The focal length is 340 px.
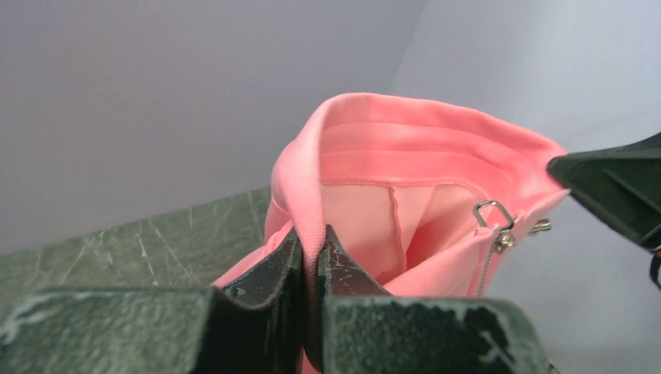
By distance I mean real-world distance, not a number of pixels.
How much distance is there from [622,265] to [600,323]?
13.5 cm

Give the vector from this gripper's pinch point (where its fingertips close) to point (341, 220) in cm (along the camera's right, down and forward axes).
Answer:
(1.3, 0.2, 6.8)

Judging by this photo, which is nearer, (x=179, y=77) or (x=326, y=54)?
(x=179, y=77)

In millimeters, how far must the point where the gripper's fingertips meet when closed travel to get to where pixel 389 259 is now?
109

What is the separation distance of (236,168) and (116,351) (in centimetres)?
79.8

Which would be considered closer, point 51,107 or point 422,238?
point 422,238

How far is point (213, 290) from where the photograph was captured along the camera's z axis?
37 mm

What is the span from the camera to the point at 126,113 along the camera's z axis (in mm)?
561

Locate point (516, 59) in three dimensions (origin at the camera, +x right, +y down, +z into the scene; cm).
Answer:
(36.8, -25.5, 65.7)

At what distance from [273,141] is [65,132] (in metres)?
0.403

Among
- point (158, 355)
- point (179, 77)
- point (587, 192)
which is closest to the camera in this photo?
point (158, 355)

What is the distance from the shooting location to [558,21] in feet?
1.930

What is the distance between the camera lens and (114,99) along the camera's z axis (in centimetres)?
53.6

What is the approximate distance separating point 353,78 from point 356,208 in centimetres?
66.2

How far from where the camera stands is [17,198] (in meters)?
0.553

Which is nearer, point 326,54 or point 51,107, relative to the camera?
point 51,107

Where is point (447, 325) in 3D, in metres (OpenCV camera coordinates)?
(0.011, 0.013, 0.032)

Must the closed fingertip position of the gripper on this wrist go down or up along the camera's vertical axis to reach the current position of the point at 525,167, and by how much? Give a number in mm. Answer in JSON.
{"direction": "up", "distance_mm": 33}

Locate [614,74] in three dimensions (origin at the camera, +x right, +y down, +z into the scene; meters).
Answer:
(0.468, -0.189, 0.546)

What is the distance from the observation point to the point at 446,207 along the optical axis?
9.98 inches

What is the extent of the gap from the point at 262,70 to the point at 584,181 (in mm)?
573

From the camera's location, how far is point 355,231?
0.735 ft

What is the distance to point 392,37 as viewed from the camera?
0.798m

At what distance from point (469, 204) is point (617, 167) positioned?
10.0 centimetres

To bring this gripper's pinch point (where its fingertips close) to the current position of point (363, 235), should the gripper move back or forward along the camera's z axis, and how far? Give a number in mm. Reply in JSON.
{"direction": "forward", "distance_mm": 79}

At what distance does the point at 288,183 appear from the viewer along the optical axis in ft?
0.453

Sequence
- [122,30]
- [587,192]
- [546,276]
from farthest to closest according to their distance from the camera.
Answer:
[546,276] → [122,30] → [587,192]
